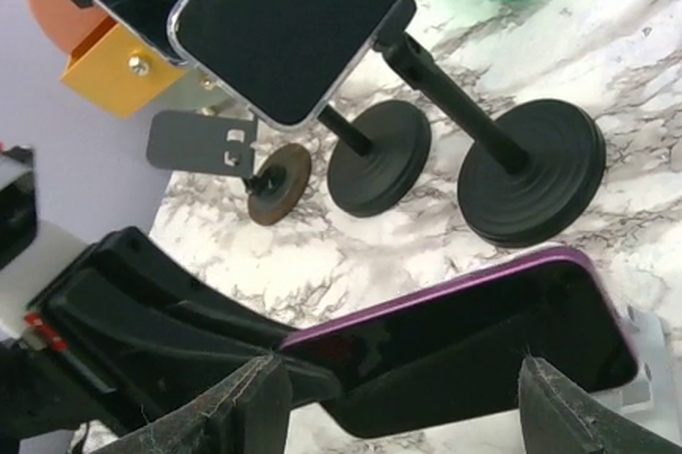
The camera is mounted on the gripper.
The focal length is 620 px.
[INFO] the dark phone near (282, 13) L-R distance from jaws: 2.2 in left.
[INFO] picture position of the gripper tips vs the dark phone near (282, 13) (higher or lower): Lower.
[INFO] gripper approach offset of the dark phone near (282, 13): 7.5 in.
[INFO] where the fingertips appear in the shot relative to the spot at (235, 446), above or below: Above.
